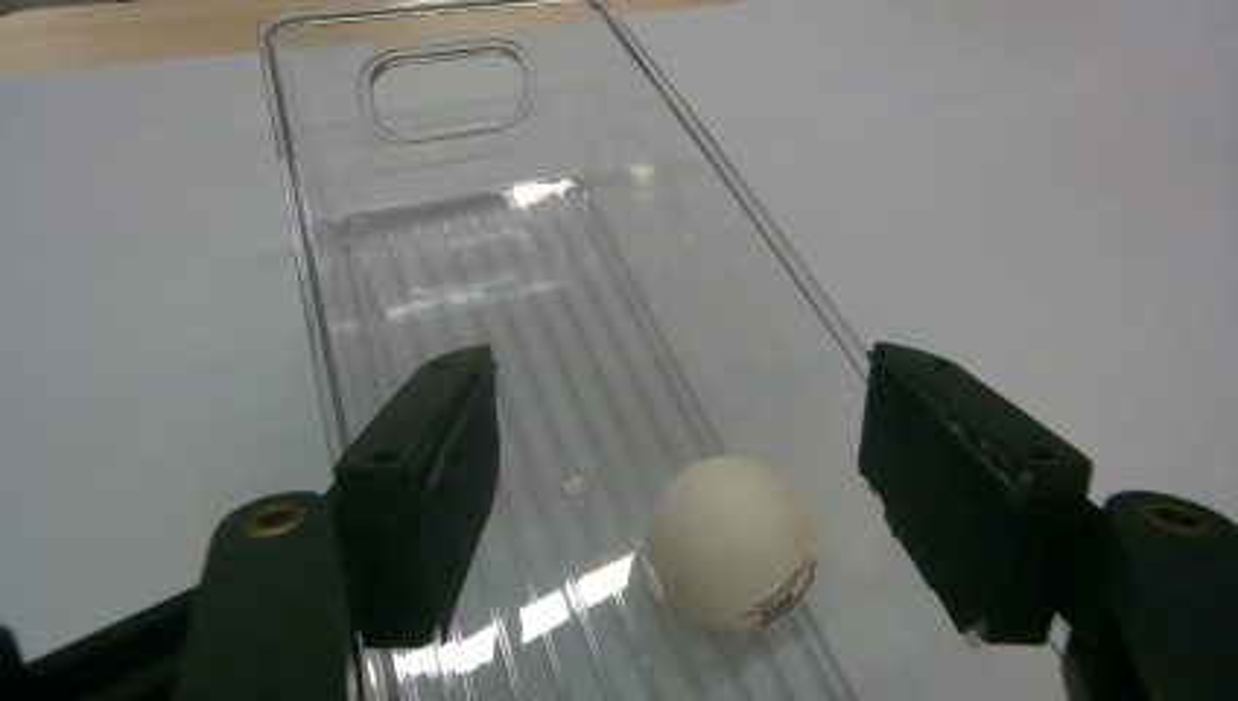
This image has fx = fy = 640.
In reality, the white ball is 38 mm wide.
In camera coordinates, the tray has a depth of 241 mm.
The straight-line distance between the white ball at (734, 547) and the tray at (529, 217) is 151 mm.
